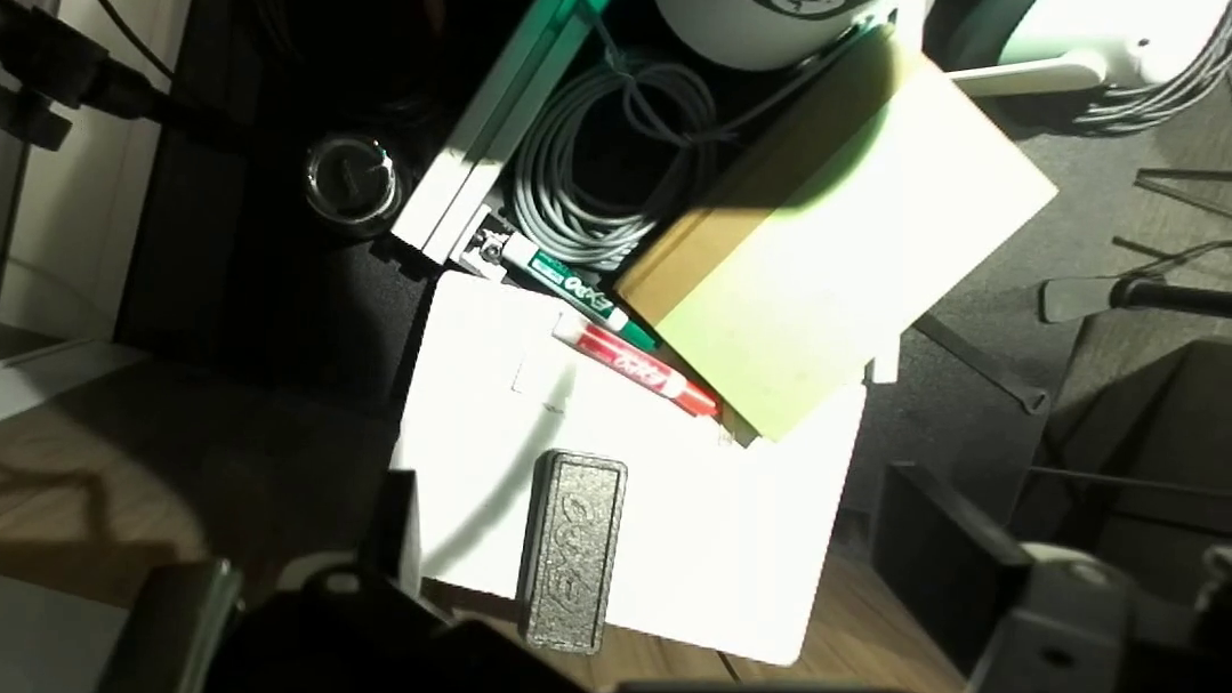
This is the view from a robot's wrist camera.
(1) From this photo, how wide is the board eraser near (573,555)?
Solution: 0.060 metres
(2) How far does the board eraser near (573,555) lie from the point of view of this shot?
Solution: 0.553 metres
(3) Guess the length of the board eraser near (573,555).
Solution: 0.133 metres
(4) how far is it the red marker near (636,364) to the board eraser near (573,555)
Solution: 0.134 metres
(5) How far away from the viewer does the red marker near (636,364) sit?
Solution: 0.560 metres
